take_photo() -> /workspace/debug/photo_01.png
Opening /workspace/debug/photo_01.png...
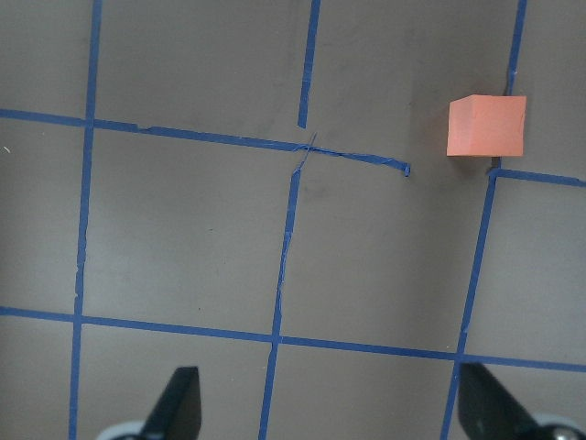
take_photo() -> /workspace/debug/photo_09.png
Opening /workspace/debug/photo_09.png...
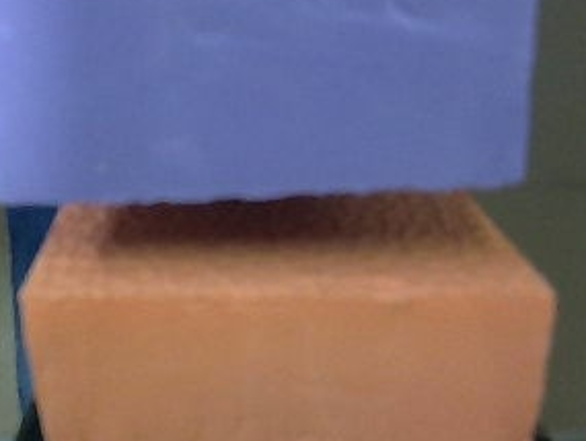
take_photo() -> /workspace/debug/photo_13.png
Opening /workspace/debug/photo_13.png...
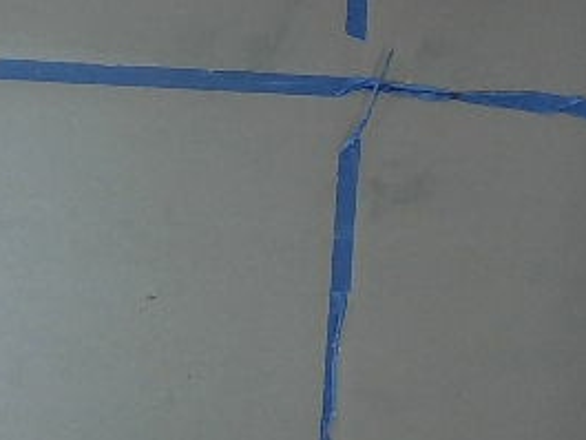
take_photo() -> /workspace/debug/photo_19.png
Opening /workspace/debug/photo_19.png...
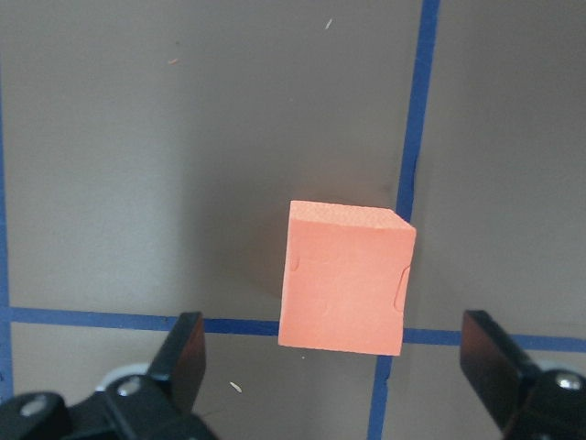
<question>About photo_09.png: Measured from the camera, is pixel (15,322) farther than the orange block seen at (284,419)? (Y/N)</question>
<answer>Y.</answer>
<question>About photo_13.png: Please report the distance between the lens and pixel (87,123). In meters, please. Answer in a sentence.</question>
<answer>I'd estimate 0.494 m.</answer>
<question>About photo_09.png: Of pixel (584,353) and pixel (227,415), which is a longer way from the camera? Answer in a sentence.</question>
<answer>Pixel (584,353), it's more distant.</answer>
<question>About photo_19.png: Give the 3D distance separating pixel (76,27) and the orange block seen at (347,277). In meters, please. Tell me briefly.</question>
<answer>Straight line: 0.198 m.</answer>
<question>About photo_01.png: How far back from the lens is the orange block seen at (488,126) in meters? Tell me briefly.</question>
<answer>0.443 m from the camera.</answer>
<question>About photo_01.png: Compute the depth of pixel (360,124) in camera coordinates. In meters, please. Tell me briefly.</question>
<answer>Somewhere near 0.497 m.</answer>
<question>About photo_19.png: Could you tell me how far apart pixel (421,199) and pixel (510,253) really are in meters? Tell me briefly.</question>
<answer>Approximately 0.065 m.</answer>
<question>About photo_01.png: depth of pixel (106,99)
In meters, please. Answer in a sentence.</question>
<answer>Its depth is about 0.483 m.</answer>
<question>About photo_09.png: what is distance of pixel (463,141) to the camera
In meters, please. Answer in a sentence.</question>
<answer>It's about 0.102 m away.</answer>
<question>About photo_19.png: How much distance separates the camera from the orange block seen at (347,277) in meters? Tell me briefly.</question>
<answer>Roughly 0.199 m from the viewpoint.</answer>
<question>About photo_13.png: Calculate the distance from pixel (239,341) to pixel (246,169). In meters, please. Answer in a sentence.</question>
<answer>I get 0.085 m.</answer>
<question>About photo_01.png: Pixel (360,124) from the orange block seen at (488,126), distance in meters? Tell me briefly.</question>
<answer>roughly 0.135 m</answer>
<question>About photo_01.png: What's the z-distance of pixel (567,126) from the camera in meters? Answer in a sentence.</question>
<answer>The depth is 0.505 m.</answer>
